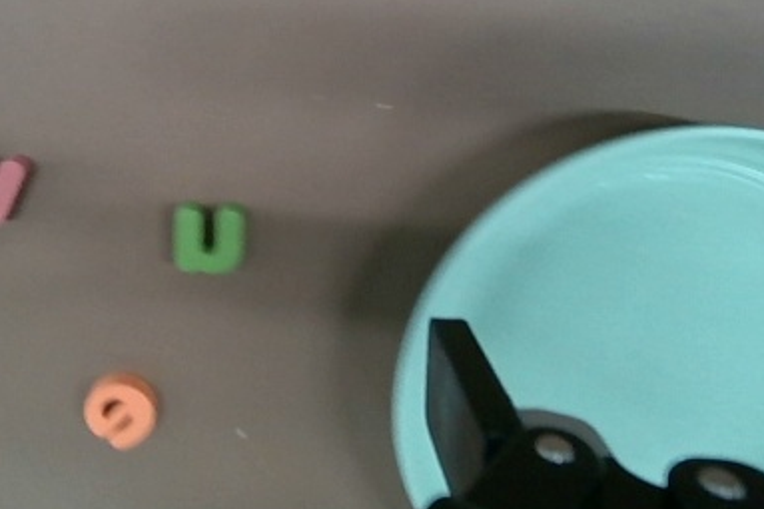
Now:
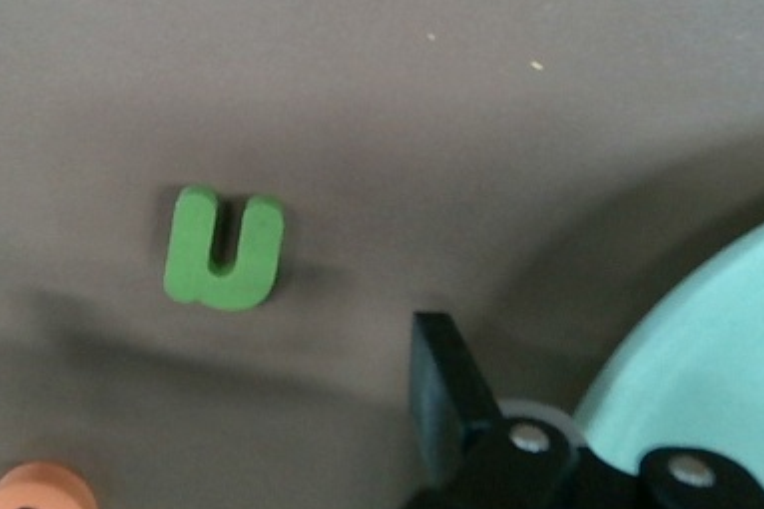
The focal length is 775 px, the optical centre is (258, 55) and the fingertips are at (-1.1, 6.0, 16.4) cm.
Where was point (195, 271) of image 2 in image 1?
[193, 253]
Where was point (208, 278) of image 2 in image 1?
[202, 256]
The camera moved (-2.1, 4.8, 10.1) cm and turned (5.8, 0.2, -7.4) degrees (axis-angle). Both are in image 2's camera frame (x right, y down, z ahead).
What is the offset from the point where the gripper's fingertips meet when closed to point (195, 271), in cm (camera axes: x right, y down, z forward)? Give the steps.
Same point in image 1: (193, 253)
Lens distortion: small
With the camera's turn undone = (193, 253) rotated by (-5.8, -0.2, 7.4) degrees = (157, 328)
Shift in y = 328 - 271 = 57 px
Pixels from centre = 328 - 55 = 273 px
Depth = (focal length * move down - pixels from centre * move ahead) / shift = (775 * 4.8 - 273 * 10.1) / 57 = (3720 - 2757.3) / 57 = 962.7 / 57 = 16.9 cm
Right of the camera = (x - centre x) * depth / focal length = (195 - 258) * 16.9 / 775 = -1.4 cm
Down from the camera = (y - centre y) * depth / focal length = (271 - 55) * 16.9 / 775 = 4.7 cm
From the fingertips = (right, down, depth) - fingertips = (-1.4, 4.7, 16.9) - (-1.1, 6.0, 16.4) = (-0.3, -1.3, 0.5) cm
Would the fingertips close on that exact spot? maybe
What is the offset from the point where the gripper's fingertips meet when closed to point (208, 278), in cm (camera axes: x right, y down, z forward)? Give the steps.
Same point in image 1: (202, 256)
Lens distortion: small
With the camera's turn undone = (202, 256) rotated by (-5.8, -0.2, 7.4) degrees = (166, 333)
Shift in y = 333 - 278 = 55 px
Pixels from centre = 333 - 55 = 278 px
Depth = (focal length * move down - pixels from centre * move ahead) / shift = (775 * 4.8 - 278 * 10.1) / 55 = (3720 - 2807.8) / 55 = 912.2 / 55 = 16.6 cm
Right of the camera = (x - centre x) * depth / focal length = (208 - 258) * 16.6 / 775 = -1.1 cm
Down from the camera = (y - centre y) * depth / focal length = (278 - 55) * 16.6 / 775 = 4.8 cm
From the fingertips = (right, down, depth) - fingertips = (-1.1, 4.8, 16.6) - (-1.1, 6.0, 16.4) = (0.0, -1.2, 0.2) cm
Would the fingertips close on that exact spot? maybe
